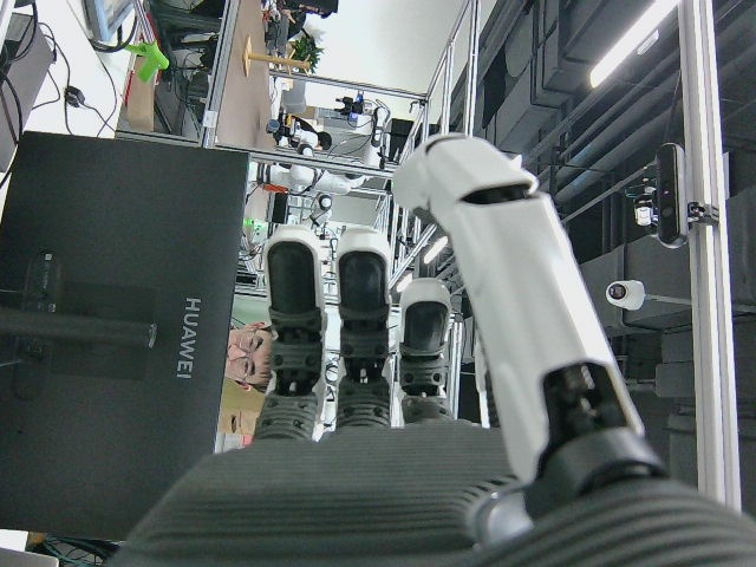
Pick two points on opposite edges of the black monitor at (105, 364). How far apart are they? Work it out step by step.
Actual size ≈ 52.5 cm
Edge pixels: (86, 535), (130, 140)
Apparent size = √((130 − 86)² + (535 − 140)²) = 397 px
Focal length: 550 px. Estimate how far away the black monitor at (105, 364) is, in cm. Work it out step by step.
Distance from the camera = focal length × actual size ÷ apparent size = 550 × 52.5 ÷ 397 = 72.7 cm
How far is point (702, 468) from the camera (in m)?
0.614
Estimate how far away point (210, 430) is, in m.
0.720
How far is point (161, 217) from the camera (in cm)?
75.1
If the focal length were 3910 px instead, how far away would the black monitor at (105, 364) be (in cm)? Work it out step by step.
Distance from the camera = focal length × actual size ÷ apparent size = 3910 × 52.5 ÷ 397 = 517.1 cm
